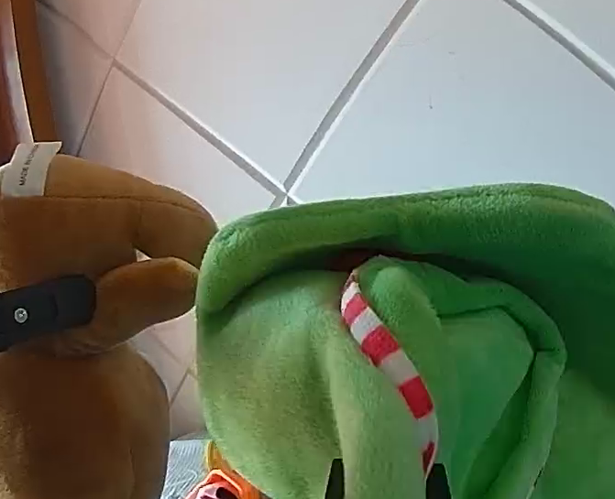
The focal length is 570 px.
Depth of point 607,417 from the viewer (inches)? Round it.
5 inches
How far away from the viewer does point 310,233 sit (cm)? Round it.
13 centimeters
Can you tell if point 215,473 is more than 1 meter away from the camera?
no
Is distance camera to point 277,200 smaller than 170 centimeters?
yes
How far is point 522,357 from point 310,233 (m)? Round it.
0.06 meters
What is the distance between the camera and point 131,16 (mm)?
908 millimeters
